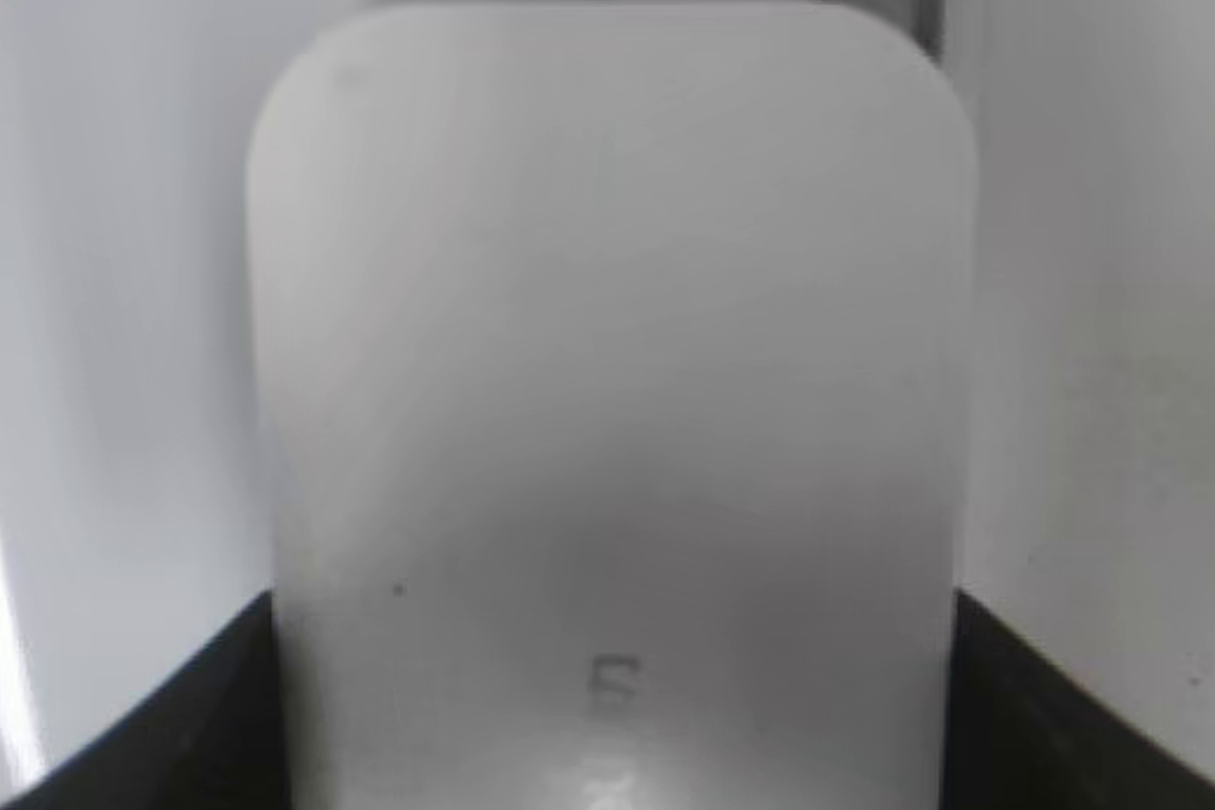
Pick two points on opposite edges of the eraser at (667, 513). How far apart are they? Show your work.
Actual size: about 6.0 cm
Edge pixels: (277, 513), (956, 513)
Apparent size = 956 - 277 = 679 px
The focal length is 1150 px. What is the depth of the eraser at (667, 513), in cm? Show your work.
Depth = focal length * actual size / apparent size = 1150 * 6.0 / 679 = 10.2 cm
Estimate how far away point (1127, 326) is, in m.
0.15
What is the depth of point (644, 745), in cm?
10.3
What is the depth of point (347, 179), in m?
0.10
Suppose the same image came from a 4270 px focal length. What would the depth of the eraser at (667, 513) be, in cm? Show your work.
Depth = focal length * actual size / apparent size = 4270 * 6.0 / 679 = 37.7 cm
